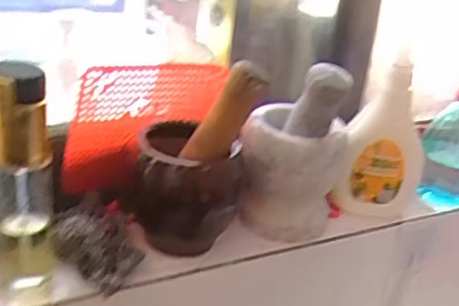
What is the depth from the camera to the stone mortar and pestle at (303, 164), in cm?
58.1
